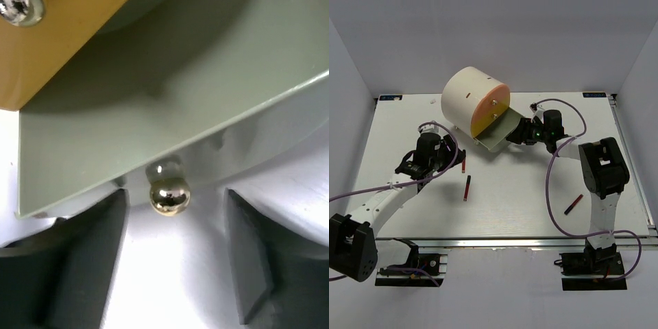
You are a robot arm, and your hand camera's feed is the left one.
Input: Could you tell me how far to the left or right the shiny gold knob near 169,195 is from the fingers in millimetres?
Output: Left 3 mm.
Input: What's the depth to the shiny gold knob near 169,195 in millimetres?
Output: Around 144 mm.
